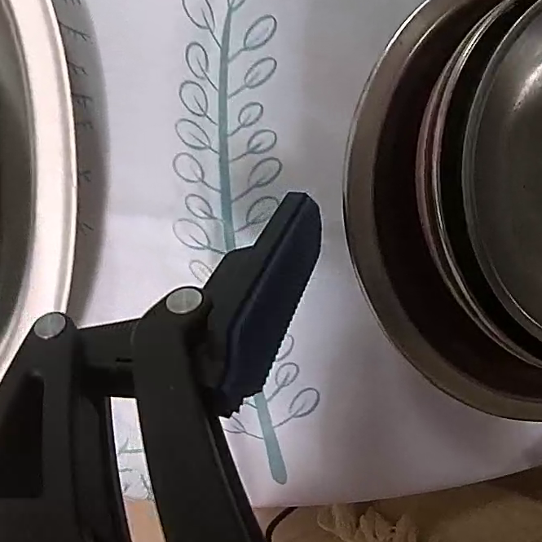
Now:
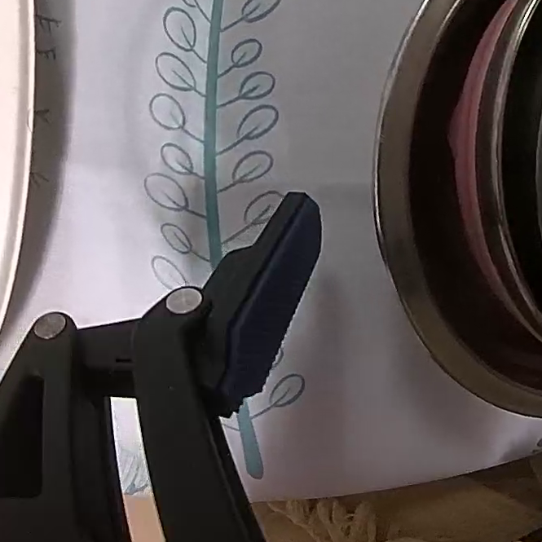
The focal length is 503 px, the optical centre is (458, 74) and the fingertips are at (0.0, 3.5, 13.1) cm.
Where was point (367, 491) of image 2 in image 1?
[391, 497]
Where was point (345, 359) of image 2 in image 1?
[356, 372]
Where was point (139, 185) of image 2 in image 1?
[169, 230]
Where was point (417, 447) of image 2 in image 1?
[434, 455]
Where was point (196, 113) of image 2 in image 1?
[212, 168]
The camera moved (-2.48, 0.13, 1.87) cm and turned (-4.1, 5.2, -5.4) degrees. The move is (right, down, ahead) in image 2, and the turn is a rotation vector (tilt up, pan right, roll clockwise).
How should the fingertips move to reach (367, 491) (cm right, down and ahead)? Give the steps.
Same point in image 1: (391, 497)
Lens distortion: too large to triangulate
Depth by eye ≈ 13.5 cm
Right of the camera ≈ -3.3 cm
Down from the camera ≈ 15.3 cm
Offset = (right, down, depth) - fingertips = (-3.3, 15.3, 13.5) - (0.0, 3.5, 13.1) = (-3.3, 11.8, 0.4) cm
Between the fingers? no
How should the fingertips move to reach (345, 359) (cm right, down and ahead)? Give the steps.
Same point in image 1: (356, 372)
Lens distortion: too large to triangulate
Depth by eye ≈ 14.0 cm
Right of the camera ≈ -3.6 cm
Down from the camera ≈ 9.1 cm
Offset = (right, down, depth) - fingertips = (-3.6, 9.1, 14.0) - (0.0, 3.5, 13.1) = (-3.6, 5.6, 0.9) cm
Between the fingers? no
